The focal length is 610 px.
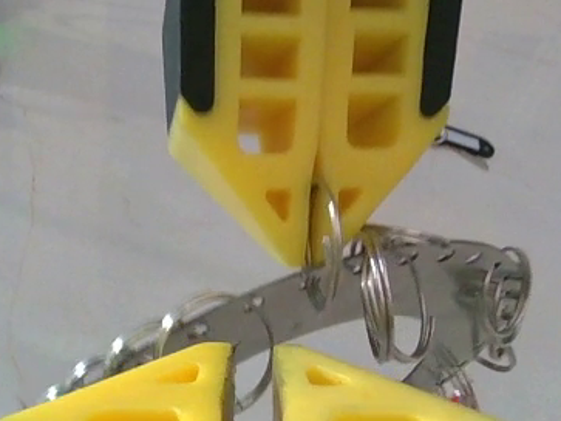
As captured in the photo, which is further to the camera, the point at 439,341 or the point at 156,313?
the point at 156,313

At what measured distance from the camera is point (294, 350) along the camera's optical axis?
0.089m

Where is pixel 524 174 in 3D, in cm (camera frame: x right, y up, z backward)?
(17.0, 2.6, -43.3)

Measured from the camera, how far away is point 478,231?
38.1cm

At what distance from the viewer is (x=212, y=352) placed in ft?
0.287

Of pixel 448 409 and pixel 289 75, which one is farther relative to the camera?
pixel 289 75

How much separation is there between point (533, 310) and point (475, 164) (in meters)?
0.118

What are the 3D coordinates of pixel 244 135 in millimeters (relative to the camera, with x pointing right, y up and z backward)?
(-7, 14, -116)

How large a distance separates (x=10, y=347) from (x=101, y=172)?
0.378 ft

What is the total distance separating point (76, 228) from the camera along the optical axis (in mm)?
313

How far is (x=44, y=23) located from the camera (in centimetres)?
42.9

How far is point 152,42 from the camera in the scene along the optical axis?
442 millimetres

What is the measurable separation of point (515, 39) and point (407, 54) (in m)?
0.524

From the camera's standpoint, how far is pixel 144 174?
1.148 feet

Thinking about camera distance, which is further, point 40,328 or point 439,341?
point 40,328

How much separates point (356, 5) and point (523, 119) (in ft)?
1.336

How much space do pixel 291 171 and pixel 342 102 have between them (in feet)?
0.051

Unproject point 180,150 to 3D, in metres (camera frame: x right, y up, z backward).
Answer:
(-0.019, 0.011, -0.114)

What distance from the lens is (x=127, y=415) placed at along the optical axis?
7.3 cm

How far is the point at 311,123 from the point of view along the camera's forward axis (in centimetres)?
10.9

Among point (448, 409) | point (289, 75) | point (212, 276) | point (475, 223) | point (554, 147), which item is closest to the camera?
point (448, 409)

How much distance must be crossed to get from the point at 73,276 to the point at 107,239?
0.028 m

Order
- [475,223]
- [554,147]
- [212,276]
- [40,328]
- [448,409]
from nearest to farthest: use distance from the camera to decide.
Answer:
[448,409] → [40,328] → [212,276] → [475,223] → [554,147]
